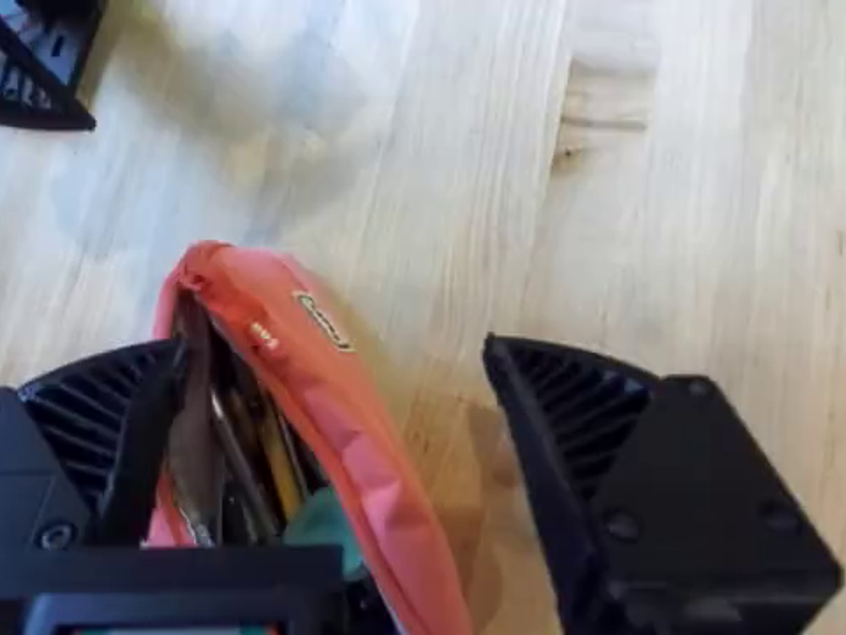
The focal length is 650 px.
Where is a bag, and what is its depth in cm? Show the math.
Position in the image: (251, 288)
Endpoints: (187, 250), (455, 571)
Size in the image = √((455 - 187)² + (571 - 250)²) = 418 px
True size ≈ 16.9 cm
Depth = focal length × true size / size in the image = 650 × 16.9 / 418 = 26.3 cm
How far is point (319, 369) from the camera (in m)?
0.26
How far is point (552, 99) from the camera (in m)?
0.36
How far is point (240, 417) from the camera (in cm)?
30.4
